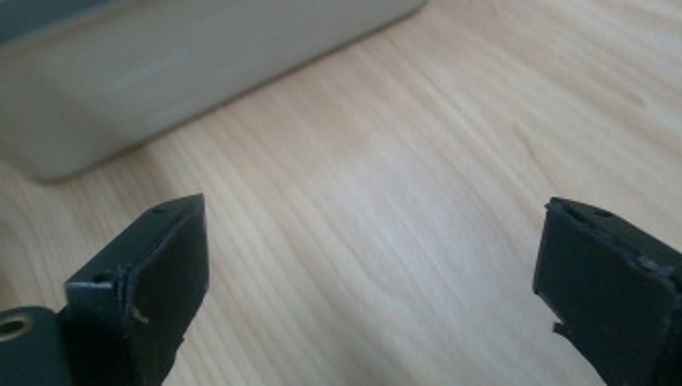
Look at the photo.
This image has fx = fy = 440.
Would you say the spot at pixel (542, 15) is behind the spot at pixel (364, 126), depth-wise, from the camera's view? yes
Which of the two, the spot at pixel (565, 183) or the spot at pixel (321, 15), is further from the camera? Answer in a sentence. Of the spot at pixel (565, 183) and the spot at pixel (321, 15), the one farther from the camera is the spot at pixel (321, 15).
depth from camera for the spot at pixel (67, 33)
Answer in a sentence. From the lens, the spot at pixel (67, 33) is about 15.5 cm away.
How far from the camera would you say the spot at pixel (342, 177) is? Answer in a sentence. Looking through the camera, the spot at pixel (342, 177) is about 19.8 cm away.
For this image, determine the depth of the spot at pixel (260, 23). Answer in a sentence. Measured from the camera, the spot at pixel (260, 23) is 20.0 cm away.
